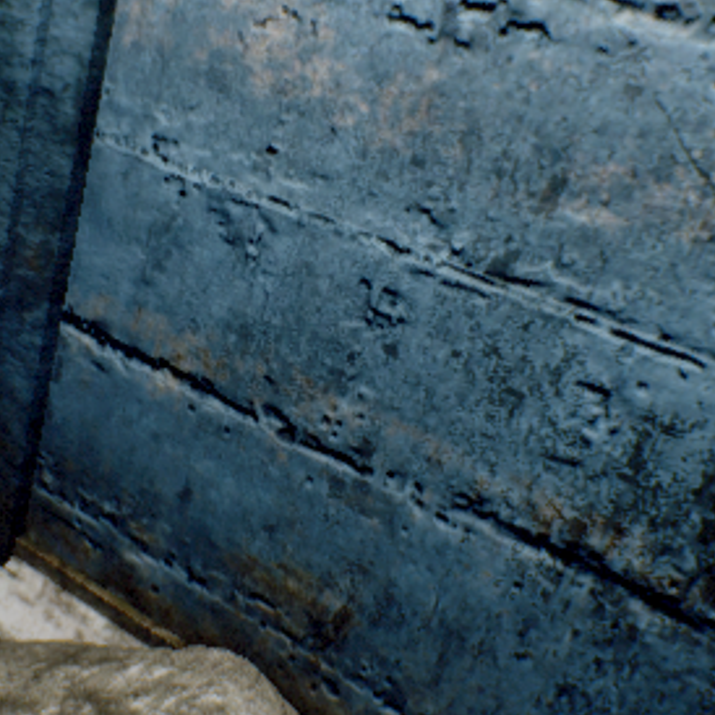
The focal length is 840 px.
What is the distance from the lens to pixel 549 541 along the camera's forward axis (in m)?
1.10

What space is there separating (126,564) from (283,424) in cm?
43

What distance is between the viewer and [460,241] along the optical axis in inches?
41.2

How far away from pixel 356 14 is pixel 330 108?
0.39ft

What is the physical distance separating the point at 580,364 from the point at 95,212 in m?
0.75

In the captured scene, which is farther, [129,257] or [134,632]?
[134,632]

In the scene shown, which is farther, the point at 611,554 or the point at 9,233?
the point at 9,233

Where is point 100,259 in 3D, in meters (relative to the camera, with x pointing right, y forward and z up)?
(-0.41, 1.28, 0.16)

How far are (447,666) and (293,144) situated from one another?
2.45 feet

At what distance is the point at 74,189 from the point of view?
124 centimetres

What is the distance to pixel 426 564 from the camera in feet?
3.87

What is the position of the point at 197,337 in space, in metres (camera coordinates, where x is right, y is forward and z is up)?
(-0.25, 1.24, 0.03)

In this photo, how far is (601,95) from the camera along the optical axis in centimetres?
94

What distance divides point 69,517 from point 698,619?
3.22 ft

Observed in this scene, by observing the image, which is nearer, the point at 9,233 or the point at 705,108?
the point at 705,108

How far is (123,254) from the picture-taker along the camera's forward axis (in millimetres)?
1257

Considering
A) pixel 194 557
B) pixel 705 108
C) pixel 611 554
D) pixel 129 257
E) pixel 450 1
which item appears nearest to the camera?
pixel 705 108

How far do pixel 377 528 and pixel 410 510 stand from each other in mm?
62

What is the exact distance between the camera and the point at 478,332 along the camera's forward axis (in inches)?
42.0

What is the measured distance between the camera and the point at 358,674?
4.16 feet

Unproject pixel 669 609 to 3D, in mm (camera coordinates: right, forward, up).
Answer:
(362, 1062, -294)

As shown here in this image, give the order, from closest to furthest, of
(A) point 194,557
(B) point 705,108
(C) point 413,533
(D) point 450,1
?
(B) point 705,108 → (D) point 450,1 → (C) point 413,533 → (A) point 194,557

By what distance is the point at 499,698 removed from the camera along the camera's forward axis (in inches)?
46.6
